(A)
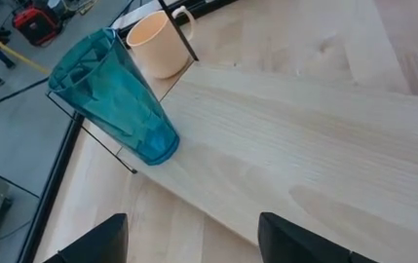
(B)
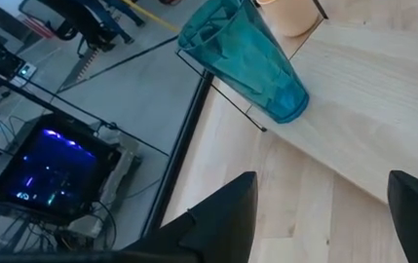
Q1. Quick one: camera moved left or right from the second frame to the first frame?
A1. right

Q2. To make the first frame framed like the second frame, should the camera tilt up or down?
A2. down

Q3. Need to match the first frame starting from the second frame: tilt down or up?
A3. up

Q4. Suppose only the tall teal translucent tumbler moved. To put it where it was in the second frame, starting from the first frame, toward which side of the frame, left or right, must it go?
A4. right

